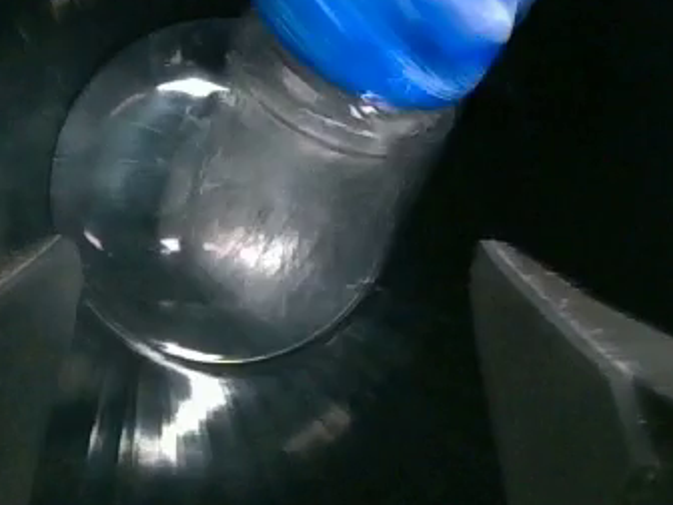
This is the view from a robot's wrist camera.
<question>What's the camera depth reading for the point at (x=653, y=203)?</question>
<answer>About 10.2 in.</answer>
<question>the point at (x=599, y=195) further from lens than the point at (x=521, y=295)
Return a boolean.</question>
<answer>true</answer>
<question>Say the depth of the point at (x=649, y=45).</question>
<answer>Around 10.0 in.</answer>
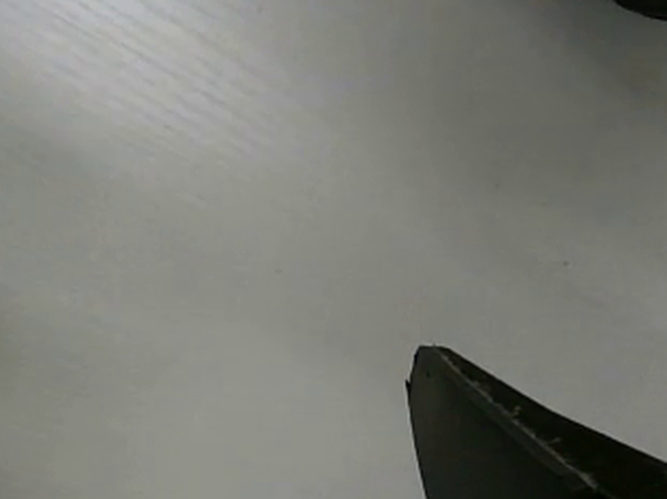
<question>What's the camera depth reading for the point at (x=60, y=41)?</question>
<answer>About 10.1 in.</answer>
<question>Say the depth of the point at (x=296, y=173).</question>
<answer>Around 12.0 in.</answer>
